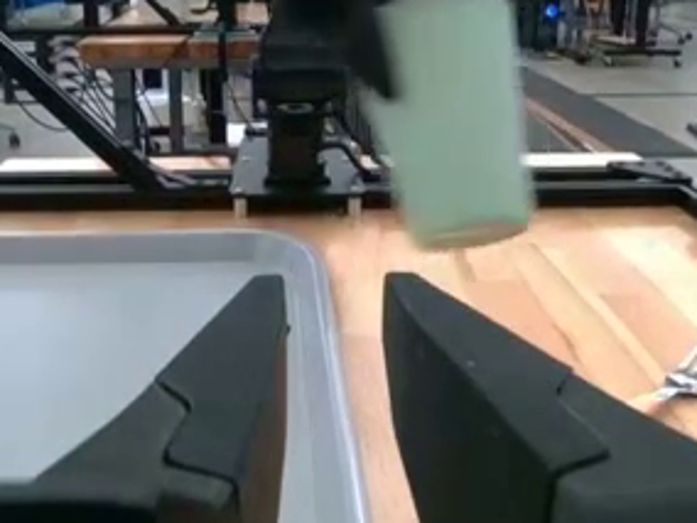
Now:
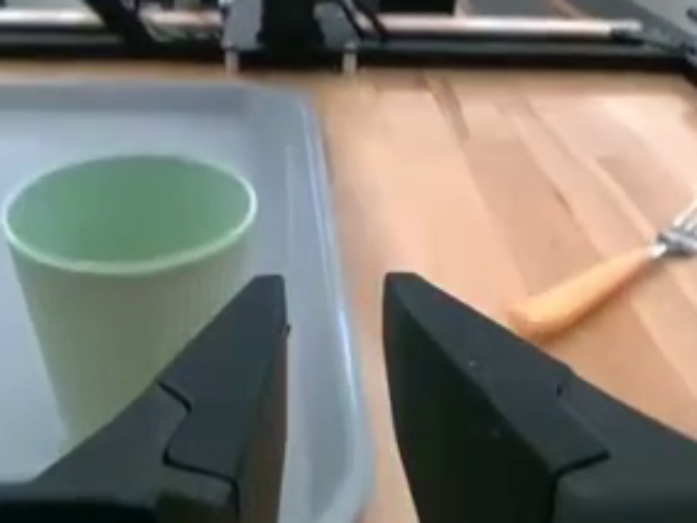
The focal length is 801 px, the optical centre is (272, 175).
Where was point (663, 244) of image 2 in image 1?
[672, 387]
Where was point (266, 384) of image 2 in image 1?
on the gripper
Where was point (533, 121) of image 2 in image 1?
[537, 258]
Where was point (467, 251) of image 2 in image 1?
hidden
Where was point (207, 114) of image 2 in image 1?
[217, 260]
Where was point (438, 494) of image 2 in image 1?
on the gripper
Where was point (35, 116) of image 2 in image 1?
[51, 267]
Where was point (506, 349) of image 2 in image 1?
on the gripper
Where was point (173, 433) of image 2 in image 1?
on the gripper
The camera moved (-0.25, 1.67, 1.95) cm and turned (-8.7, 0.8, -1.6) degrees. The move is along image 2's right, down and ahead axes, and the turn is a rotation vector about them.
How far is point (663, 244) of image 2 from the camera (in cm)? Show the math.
Match in image 1: (672, 387)
Lens distortion: small
Without the rotation = (672, 387) rotated by (8.7, -0.8, 1.6) degrees = (643, 270)
Disparity in y = 270 - 244 = 26 px
Pixels from centre = 270 - 175 = 95 px
Depth = (focal length · move down - pixels from centre · move ahead) / disparity = (801 · 1.67 - 95 · 1.95) / 26 = (1337.67 - 185.25) / 26 = 1152.42 / 26 = 44.3 cm
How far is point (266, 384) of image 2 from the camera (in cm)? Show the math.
Match in image 1: it moves with the camera, so can't triangulate
Estimated depth ≈ 7.3 cm
